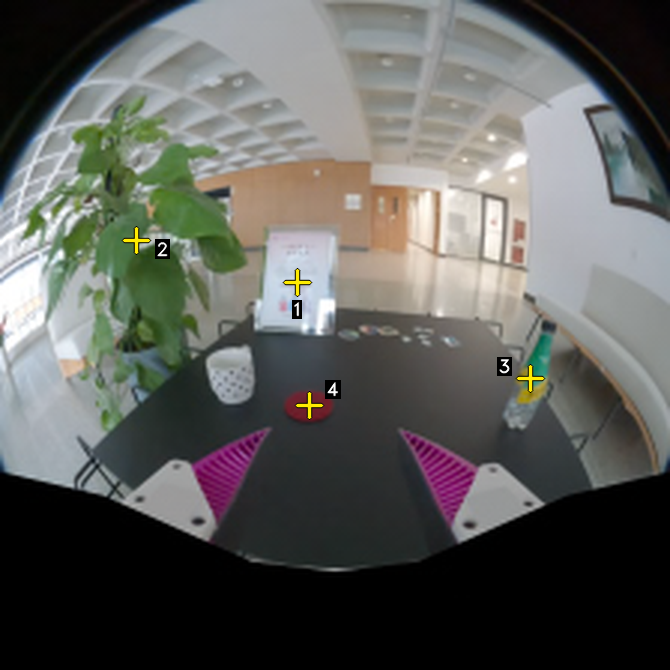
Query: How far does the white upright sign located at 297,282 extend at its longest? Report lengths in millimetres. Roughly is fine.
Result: It's about 318 millimeters long.
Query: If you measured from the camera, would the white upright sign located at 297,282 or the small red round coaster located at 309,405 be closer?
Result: It looks like the small red round coaster is nearer.
